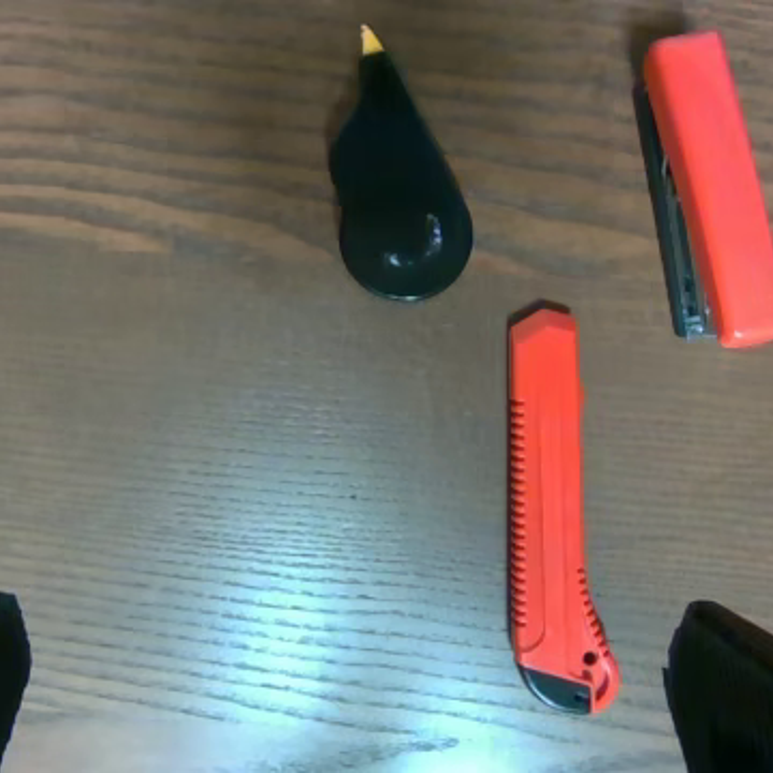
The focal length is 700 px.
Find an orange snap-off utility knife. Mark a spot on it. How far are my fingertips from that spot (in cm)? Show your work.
Where the fingertips would meet: at (337, 634), depth ≈ 9.5 cm
Orange snap-off utility knife: at (565, 658), depth ≈ 25.3 cm
Forward = object depth - fingertip depth = 25.3 - 9.5 = 15.8 cm
Right of the fingertips ≈ 8.2 cm
Down from the fingertips ≈ 6.5 cm
Total distance = √(forward² + right² + down²) = √(15.8² + 8.2² + 6.5²) = 19.0 cm
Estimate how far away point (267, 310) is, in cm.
26.2
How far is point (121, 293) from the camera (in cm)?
26.3
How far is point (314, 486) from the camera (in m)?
0.267
